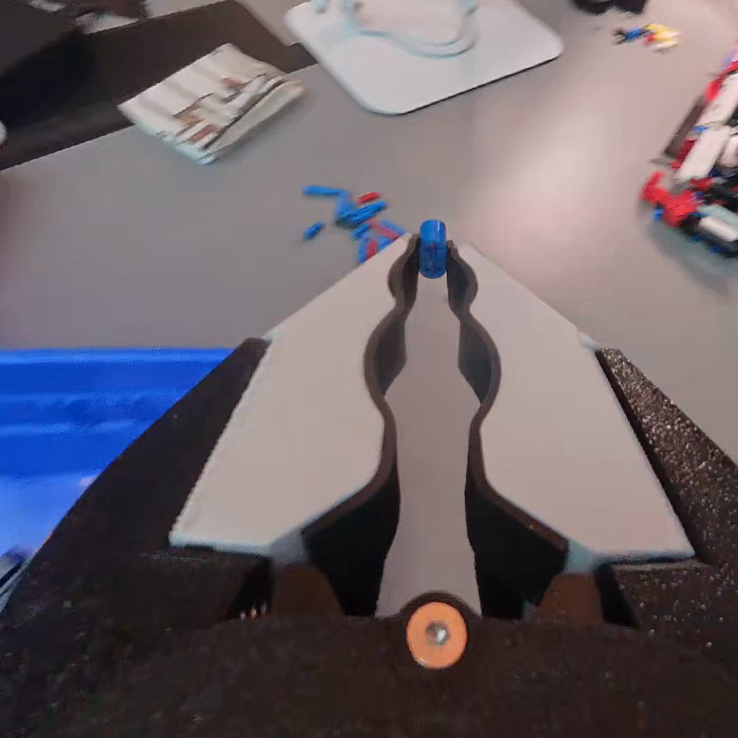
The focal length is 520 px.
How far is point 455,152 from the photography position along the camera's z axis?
38.8cm

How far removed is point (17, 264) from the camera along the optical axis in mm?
333

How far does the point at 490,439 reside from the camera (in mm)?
78

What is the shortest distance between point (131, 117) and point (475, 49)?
299 mm

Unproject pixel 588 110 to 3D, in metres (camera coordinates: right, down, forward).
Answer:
(0.197, -0.233, 0.417)

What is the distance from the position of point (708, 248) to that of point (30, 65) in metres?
0.51

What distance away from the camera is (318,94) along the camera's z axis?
0.41m

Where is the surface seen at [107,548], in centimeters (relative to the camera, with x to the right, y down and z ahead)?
(-3.0, 2.0, 7.1)

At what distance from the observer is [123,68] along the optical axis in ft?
1.34

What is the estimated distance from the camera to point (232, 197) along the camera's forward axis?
36.1cm

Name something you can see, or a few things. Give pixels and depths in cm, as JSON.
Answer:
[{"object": "small blue pin", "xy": [432, 247], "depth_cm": 13.5}]

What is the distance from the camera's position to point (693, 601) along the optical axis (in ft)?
0.19

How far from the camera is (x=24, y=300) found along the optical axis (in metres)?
0.32

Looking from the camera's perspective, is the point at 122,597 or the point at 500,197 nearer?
the point at 122,597

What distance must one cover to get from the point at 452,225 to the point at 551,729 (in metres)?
0.34

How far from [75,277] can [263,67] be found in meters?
0.22
